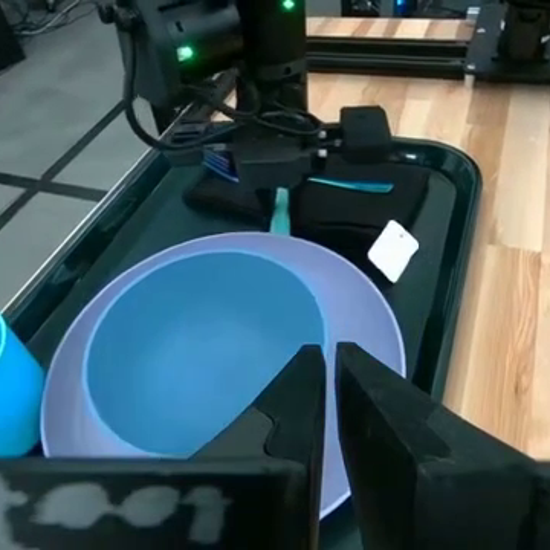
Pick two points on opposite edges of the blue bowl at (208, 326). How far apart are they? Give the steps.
Real size ≈ 14.7 cm
Edges: (100, 421), (285, 266)
Size in pixels = √((285 − 100)² + (421 − 266)²) = 241 px
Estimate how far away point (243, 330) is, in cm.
37.6
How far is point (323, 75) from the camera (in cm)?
68.2
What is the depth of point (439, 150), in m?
0.502
